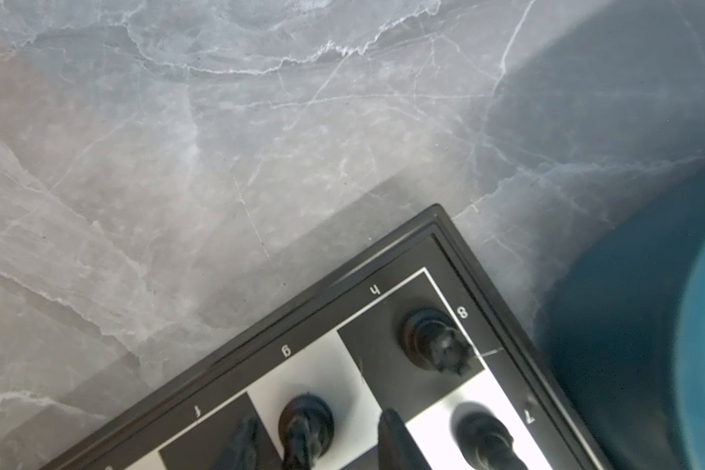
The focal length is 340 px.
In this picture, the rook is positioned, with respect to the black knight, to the right.
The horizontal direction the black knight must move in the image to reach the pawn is right.
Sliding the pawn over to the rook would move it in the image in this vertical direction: up.
